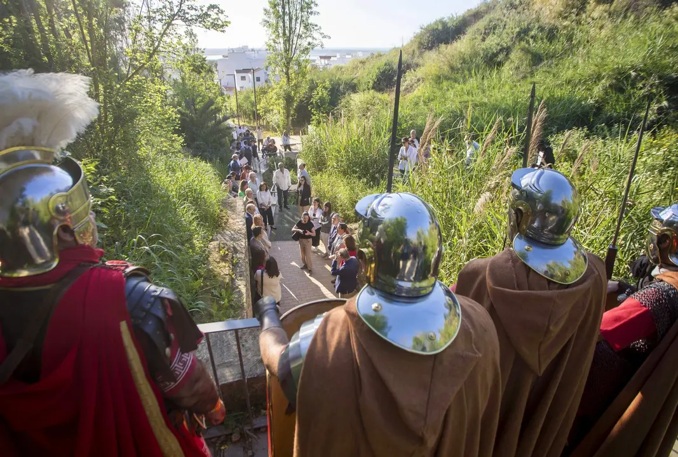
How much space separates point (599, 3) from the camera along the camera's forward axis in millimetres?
14562

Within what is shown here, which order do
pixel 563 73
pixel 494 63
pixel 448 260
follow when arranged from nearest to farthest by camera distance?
pixel 448 260
pixel 563 73
pixel 494 63

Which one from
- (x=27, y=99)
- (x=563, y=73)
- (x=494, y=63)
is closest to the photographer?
(x=27, y=99)

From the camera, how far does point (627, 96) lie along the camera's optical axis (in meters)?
9.85

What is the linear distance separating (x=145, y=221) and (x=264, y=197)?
10.8 ft

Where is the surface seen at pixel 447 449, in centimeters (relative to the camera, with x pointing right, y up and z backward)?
(33, -67, -105)

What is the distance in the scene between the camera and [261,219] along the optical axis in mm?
5867

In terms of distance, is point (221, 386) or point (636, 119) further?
point (636, 119)

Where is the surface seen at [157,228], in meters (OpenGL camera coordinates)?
(-2.54, 0.00, -4.90)

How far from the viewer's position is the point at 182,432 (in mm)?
1556

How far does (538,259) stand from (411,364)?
1027 mm

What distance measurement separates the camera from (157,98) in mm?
7031

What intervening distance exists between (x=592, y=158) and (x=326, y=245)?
5.38m

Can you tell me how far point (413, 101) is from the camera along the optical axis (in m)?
15.8

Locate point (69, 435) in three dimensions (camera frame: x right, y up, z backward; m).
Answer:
(-1.00, -0.77, -1.29)

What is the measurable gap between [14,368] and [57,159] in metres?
0.87

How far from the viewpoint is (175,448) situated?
1.50 metres

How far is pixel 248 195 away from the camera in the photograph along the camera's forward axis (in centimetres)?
734

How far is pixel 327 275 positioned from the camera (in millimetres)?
7082

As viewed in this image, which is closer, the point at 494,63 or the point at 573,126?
the point at 573,126

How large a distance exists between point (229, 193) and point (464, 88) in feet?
36.0

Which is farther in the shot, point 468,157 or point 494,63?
point 494,63

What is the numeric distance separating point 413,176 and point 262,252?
2.75m
